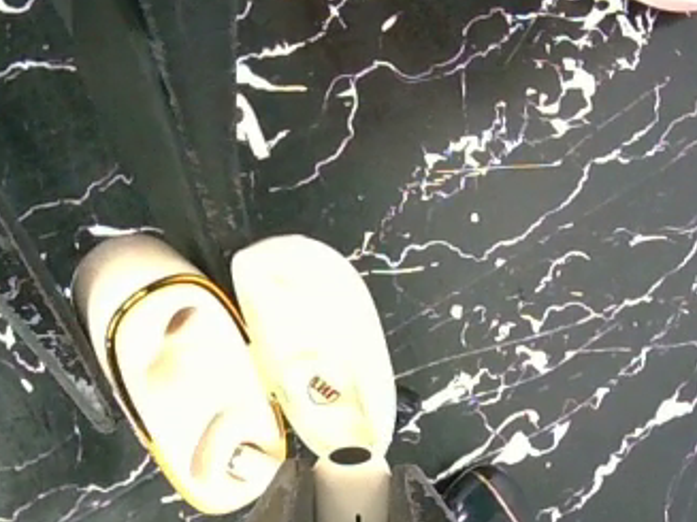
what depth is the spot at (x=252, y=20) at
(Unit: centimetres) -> 38.9
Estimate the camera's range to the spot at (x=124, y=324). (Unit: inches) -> 5.0
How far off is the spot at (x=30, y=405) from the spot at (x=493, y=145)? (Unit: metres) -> 0.255
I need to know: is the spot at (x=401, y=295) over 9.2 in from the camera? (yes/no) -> Yes
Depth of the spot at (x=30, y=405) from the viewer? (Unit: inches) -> 13.2
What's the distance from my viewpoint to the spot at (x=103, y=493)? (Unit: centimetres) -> 34.4
